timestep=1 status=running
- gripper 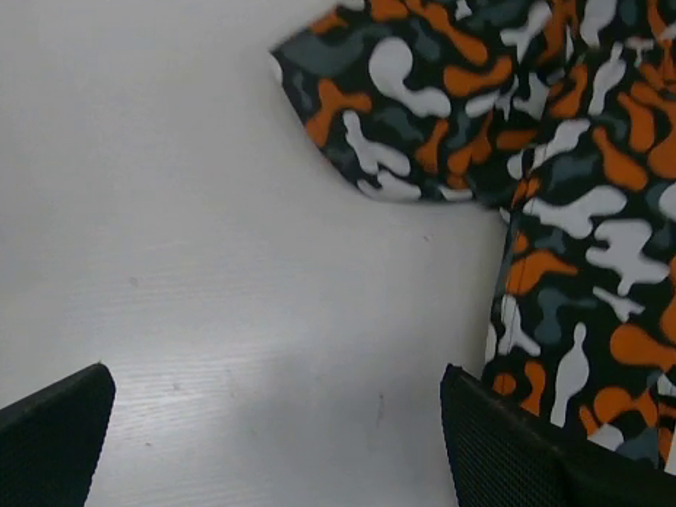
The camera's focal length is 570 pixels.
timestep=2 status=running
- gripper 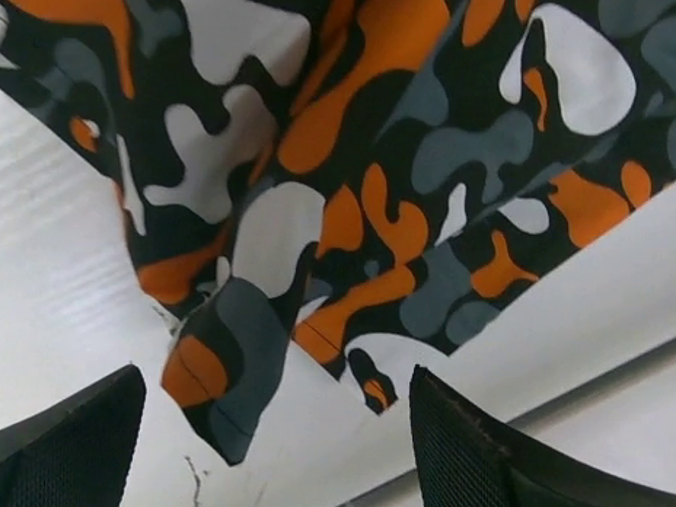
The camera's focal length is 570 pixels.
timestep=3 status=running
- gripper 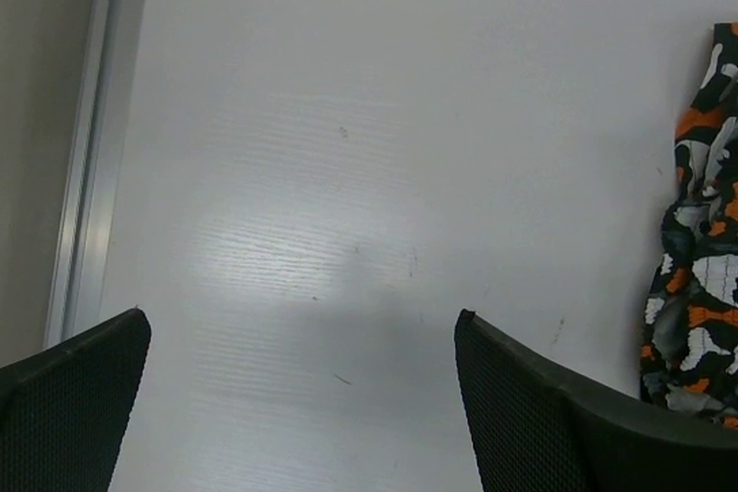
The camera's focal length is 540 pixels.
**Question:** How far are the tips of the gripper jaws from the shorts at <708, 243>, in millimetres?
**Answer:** Approx. 290 millimetres.

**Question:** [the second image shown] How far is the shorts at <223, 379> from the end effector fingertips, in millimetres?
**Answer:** Approx. 13 millimetres.

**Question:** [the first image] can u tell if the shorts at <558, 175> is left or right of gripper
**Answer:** Right.

